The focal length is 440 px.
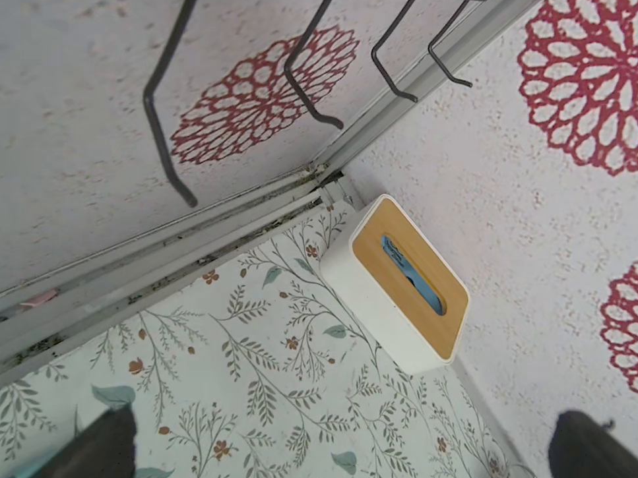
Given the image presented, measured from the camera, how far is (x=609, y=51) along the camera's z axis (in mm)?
382

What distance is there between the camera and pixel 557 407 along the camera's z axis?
1.826 feet

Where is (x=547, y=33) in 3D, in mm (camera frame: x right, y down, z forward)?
(229, -192, 408)

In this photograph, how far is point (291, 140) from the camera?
1.578 feet

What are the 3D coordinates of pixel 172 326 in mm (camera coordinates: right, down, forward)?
(-127, 69, 408)

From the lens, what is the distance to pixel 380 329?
1.701 feet

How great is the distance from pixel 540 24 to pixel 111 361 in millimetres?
482

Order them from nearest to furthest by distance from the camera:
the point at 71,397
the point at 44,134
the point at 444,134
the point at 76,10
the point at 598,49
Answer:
the point at 76,10 < the point at 44,134 < the point at 71,397 < the point at 598,49 < the point at 444,134

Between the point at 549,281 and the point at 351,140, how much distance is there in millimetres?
292

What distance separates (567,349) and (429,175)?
0.253m

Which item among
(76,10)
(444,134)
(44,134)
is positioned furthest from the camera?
(444,134)

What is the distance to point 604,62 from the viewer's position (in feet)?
1.271

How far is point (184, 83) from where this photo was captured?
0.852ft

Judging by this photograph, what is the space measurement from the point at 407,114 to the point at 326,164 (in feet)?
0.449

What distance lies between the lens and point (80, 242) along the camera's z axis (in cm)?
38.5

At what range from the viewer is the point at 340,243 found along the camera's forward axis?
502 millimetres

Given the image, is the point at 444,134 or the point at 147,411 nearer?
the point at 147,411

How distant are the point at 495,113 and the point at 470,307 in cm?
24.2

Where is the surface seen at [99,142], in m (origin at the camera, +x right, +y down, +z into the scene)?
(-0.130, -0.055, 0.269)

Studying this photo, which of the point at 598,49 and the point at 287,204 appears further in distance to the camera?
the point at 287,204

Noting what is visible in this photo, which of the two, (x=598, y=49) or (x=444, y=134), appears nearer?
(x=598, y=49)

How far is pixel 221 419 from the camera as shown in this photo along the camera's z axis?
0.404 m

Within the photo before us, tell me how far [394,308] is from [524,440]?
291 mm
